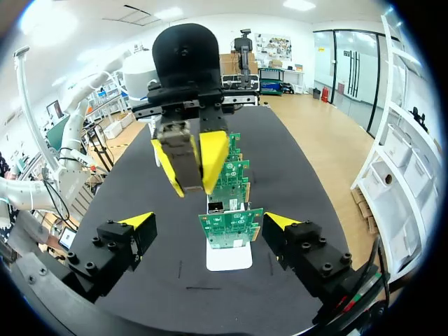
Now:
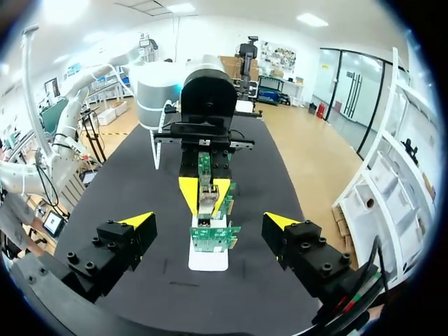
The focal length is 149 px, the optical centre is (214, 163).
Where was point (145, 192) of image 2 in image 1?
[154, 192]
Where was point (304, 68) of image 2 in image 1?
[301, 55]
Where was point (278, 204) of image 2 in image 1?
[300, 189]
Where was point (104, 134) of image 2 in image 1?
[113, 147]
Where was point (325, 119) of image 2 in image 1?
[330, 102]
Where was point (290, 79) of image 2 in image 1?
[290, 67]
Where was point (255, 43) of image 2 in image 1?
[248, 36]
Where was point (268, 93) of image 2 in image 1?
[270, 84]
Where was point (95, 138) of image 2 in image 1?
[103, 152]
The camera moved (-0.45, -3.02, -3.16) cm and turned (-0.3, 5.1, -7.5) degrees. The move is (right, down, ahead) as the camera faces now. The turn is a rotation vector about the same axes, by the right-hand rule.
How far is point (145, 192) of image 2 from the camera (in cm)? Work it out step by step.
Match in image 1: (154, 192)
Lens distortion: too large to triangulate
Depth by eye ≈ 37.9 cm
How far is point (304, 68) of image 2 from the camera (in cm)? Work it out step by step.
Match in image 1: (301, 55)
Lens distortion: too large to triangulate
Depth by eye ≈ 310.3 cm
